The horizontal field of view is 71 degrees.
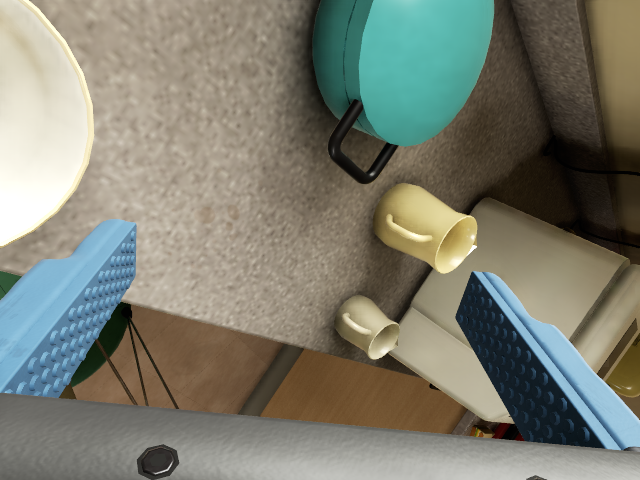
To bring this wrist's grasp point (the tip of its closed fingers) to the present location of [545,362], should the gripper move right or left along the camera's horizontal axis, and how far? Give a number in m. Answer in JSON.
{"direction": "right", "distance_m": 0.060}

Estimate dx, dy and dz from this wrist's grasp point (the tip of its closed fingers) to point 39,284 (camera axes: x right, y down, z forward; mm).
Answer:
(-59, -1, -51)

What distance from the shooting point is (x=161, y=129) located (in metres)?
0.421

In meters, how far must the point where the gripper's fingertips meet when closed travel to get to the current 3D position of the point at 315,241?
0.475

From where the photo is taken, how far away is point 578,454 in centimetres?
6.8

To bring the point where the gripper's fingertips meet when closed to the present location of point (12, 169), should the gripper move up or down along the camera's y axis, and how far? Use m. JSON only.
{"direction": "up", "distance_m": 0.063}

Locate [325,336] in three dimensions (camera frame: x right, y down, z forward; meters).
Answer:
(0.009, 0.160, 0.749)

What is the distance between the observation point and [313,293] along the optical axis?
677 mm

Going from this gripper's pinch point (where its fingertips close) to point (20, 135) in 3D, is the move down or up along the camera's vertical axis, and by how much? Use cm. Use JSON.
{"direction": "up", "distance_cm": 8.8}

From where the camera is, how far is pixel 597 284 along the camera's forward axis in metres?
0.693

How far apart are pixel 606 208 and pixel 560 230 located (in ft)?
1.604

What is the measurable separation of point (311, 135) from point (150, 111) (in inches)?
7.61

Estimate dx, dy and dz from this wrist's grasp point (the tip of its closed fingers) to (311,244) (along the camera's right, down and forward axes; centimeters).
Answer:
(-0.7, -0.5, 47.2)

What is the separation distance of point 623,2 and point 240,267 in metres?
0.581

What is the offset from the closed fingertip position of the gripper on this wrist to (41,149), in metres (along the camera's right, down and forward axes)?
(-0.199, -0.077, 0.177)

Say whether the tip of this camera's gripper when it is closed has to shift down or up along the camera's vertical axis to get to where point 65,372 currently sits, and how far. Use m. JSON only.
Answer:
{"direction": "down", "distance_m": 0.019}

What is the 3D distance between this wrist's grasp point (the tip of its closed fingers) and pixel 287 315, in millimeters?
520

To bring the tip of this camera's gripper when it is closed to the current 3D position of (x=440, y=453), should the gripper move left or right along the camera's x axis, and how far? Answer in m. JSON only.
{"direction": "right", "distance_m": 0.021}

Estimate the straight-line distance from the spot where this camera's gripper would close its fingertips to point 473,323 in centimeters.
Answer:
5.7

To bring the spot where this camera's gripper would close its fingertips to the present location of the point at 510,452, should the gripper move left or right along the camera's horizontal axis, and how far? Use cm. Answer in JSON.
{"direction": "right", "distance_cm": 3.2}
